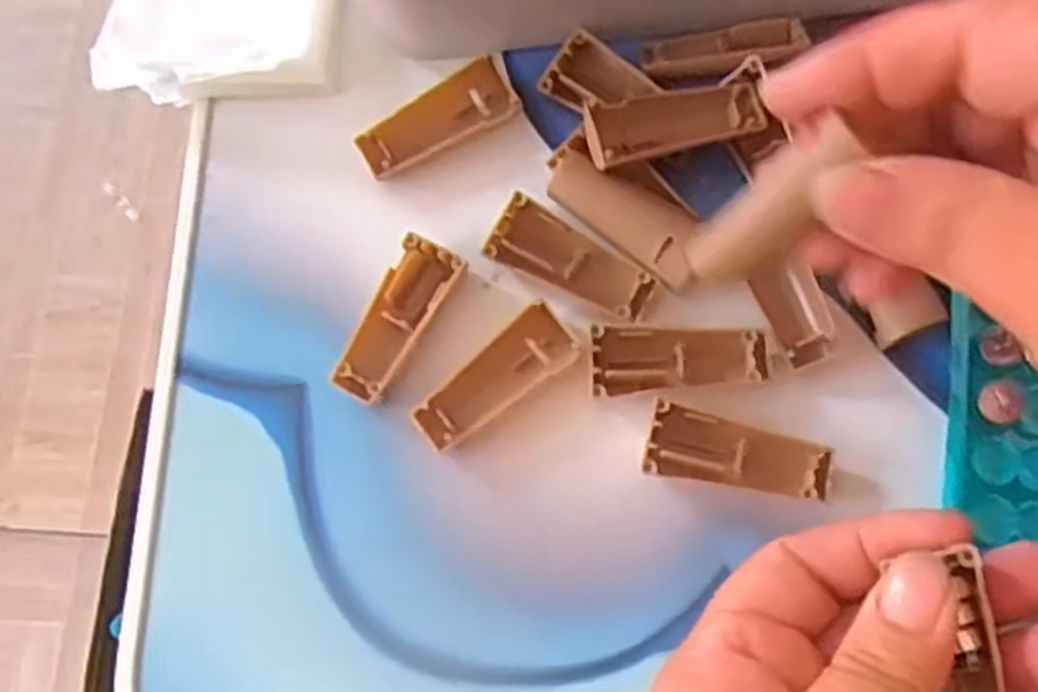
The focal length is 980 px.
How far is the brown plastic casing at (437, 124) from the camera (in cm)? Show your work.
Opposite edges: (364, 162), (507, 80)
Physical span ~ 5.1 cm
Span in pixels = sqrt((507 - 364)**2 + (162 - 80)**2) = 165 px
Depth = focal length * physical span / span in pixels = 980 * 5.1 / 165 = 30.3 cm
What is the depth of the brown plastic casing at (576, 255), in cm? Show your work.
Opposite edges: (498, 218), (646, 303)
Physical span ~ 4.9 cm
Span in pixels = sqrt((646 - 498)**2 + (303 - 218)**2) = 171 px
Depth = focal length * physical span / span in pixels = 980 * 4.9 / 171 = 28.1 cm
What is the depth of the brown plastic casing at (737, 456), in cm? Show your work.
Opposite edges: (649, 434), (830, 480)
Physical span ~ 5.0 cm
Span in pixels = sqrt((830 - 649)**2 + (480 - 434)**2) = 187 px
Depth = focal length * physical span / span in pixels = 980 * 5.0 / 187 = 26.2 cm
